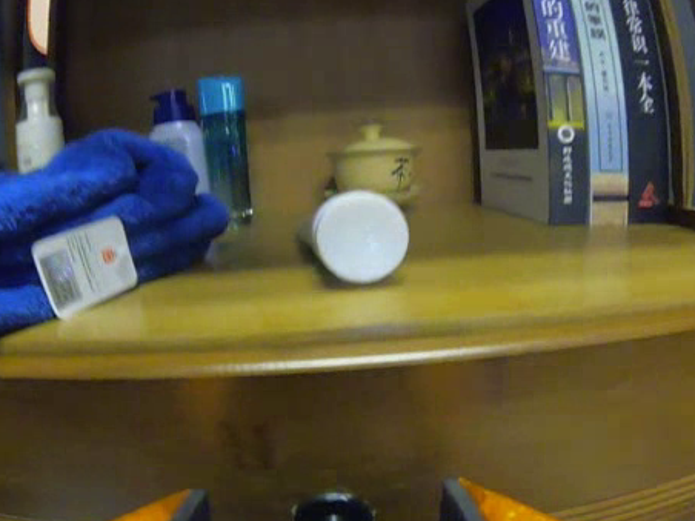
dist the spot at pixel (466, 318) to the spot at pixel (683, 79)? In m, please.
0.303 m

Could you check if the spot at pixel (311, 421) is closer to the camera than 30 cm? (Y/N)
Y

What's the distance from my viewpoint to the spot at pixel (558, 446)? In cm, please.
16.1 cm

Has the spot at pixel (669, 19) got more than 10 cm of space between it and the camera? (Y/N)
Y

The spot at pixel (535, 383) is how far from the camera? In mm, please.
157 mm

